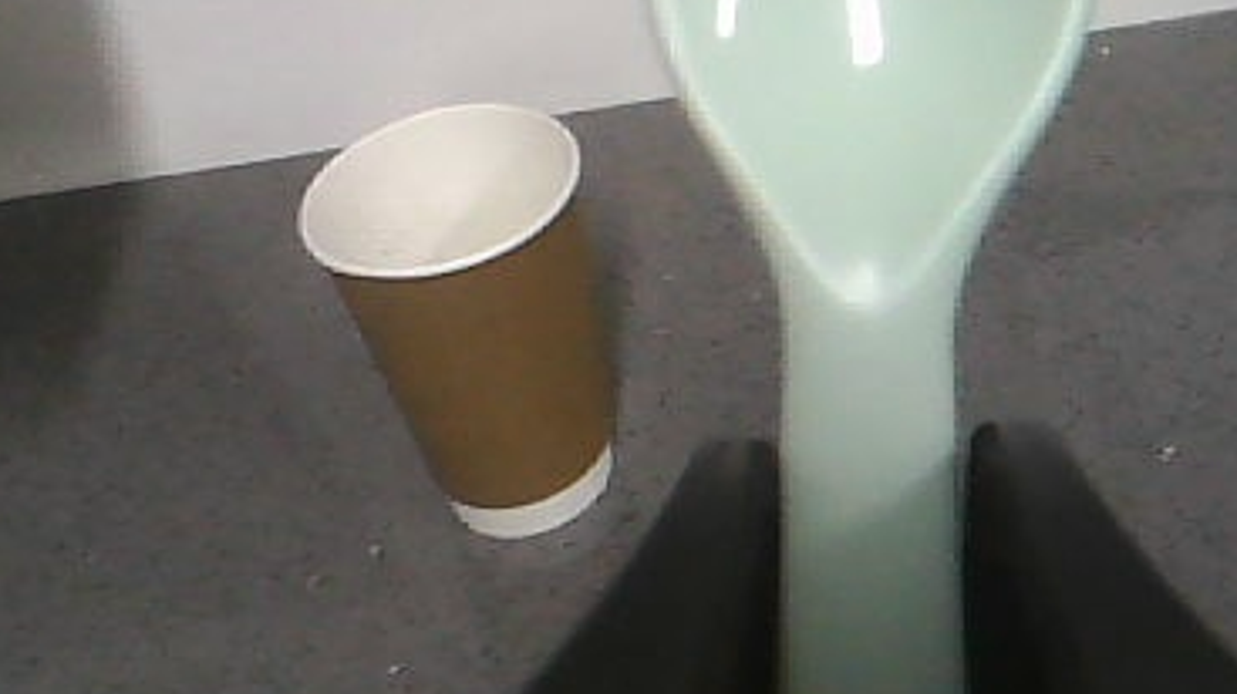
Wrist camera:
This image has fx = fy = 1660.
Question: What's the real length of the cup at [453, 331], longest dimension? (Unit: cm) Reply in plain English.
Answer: around 14 cm

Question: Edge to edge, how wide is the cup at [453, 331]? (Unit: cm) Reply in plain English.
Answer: Best guess: 7 cm.

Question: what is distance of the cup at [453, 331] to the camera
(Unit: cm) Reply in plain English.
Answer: 50 cm.

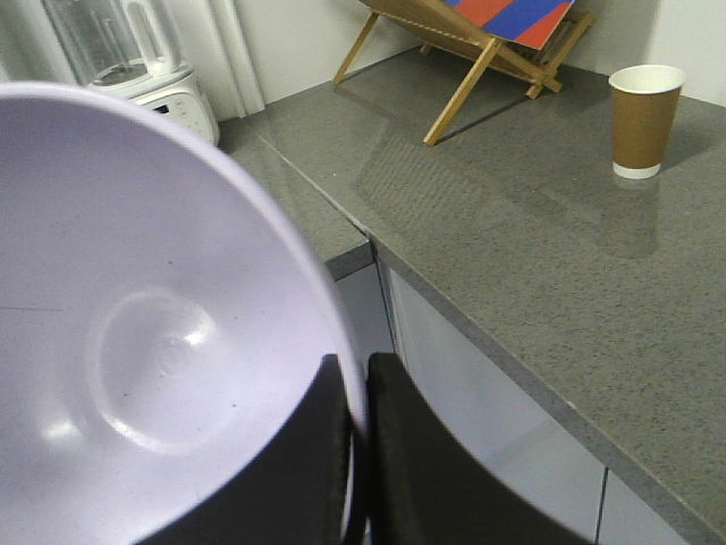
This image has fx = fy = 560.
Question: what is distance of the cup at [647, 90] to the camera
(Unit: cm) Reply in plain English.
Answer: 75 cm.

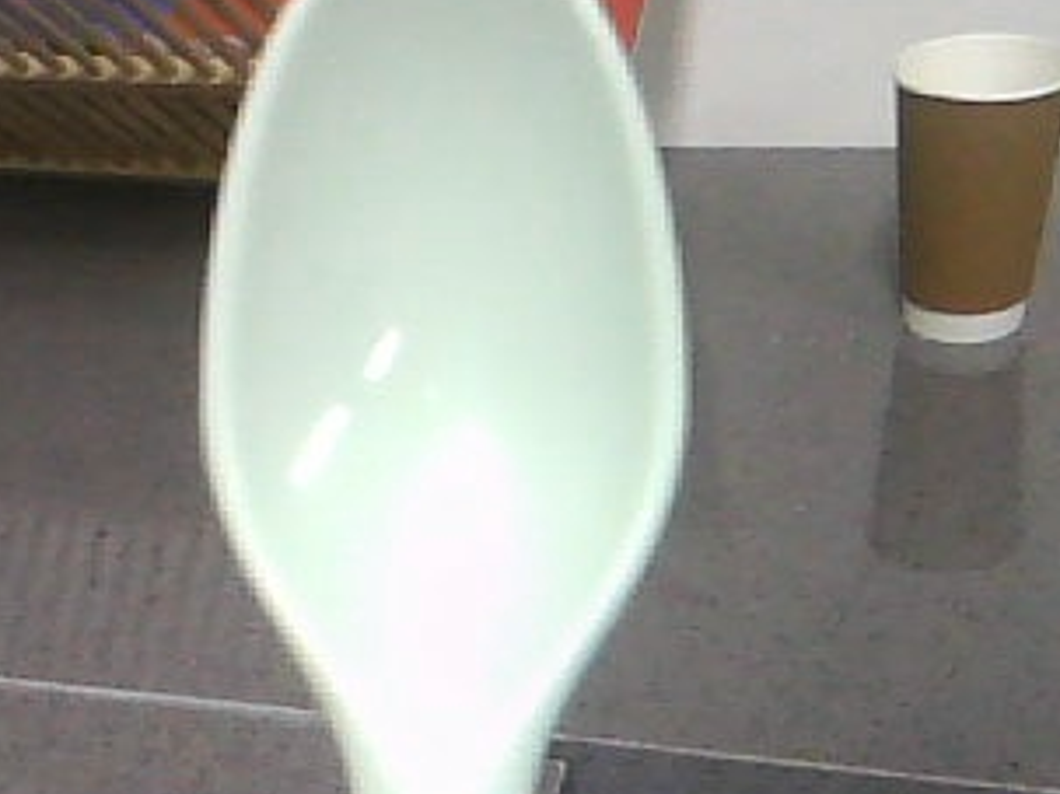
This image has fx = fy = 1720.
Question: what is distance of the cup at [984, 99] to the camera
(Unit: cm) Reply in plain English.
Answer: 78 cm.

